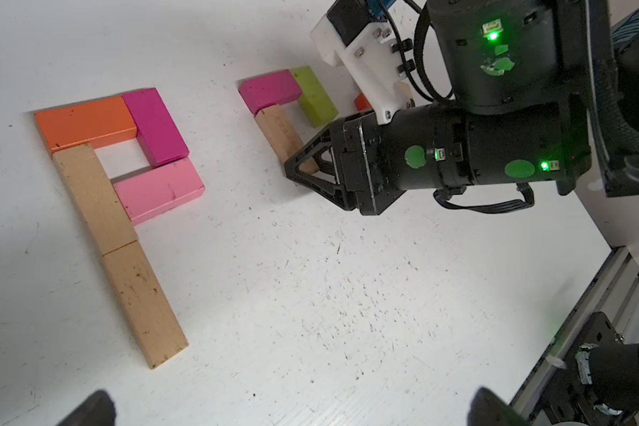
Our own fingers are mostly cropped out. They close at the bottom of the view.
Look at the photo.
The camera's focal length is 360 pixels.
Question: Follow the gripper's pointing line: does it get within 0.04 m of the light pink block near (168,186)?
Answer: No.

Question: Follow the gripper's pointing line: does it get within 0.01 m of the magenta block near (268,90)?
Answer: No.

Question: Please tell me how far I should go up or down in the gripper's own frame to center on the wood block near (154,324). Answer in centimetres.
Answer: Down by 8.3 cm.

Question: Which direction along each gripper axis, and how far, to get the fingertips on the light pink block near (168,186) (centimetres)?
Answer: Left by 9.0 cm; down by 2.5 cm; forward by 18.3 cm.

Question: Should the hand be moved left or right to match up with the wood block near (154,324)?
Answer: Left.

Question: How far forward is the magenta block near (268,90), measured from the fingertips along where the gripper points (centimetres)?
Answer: 29.8 cm.

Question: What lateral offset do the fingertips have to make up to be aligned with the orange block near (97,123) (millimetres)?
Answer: Left by 140 mm.

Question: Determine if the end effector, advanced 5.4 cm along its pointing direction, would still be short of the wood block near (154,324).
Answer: Yes.

